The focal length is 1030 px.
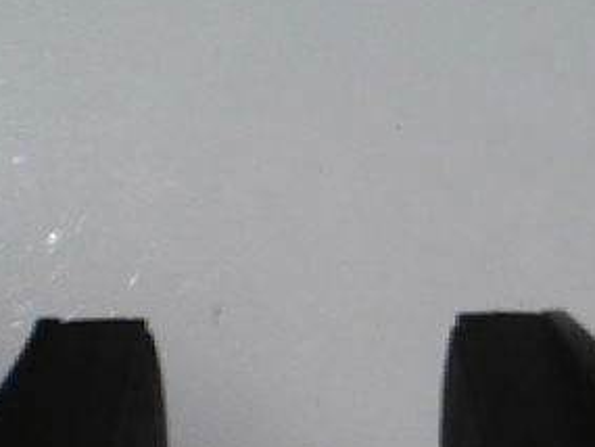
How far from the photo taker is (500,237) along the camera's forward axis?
15.14 inches

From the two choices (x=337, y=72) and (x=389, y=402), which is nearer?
(x=389, y=402)

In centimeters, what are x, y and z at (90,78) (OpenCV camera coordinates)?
(-8.0, -5.6, 39.4)

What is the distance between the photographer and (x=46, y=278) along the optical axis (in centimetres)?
35.4

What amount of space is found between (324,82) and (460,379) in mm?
310

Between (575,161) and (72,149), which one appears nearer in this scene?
(72,149)

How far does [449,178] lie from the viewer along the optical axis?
0.393 metres

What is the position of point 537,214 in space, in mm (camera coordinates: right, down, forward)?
(90, -4, 391)

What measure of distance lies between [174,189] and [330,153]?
0.202 feet

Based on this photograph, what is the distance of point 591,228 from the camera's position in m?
0.391

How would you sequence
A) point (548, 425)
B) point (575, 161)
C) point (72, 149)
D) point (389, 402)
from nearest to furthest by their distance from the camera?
point (548, 425)
point (389, 402)
point (72, 149)
point (575, 161)

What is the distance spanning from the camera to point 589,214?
1.293 ft

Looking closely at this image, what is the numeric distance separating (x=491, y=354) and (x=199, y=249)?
26.8 centimetres

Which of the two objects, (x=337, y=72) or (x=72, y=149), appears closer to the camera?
(x=72, y=149)

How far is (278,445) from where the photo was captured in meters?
0.339

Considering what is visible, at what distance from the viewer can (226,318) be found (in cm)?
35.6

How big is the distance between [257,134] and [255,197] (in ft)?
0.090

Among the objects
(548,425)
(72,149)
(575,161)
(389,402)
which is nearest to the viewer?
(548,425)

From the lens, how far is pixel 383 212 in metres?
0.383

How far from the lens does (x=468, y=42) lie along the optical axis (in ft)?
1.395

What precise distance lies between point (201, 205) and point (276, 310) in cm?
4.8

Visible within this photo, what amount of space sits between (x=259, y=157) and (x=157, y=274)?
61 millimetres

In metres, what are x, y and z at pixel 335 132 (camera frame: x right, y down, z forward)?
(0.015, -0.035, 0.397)
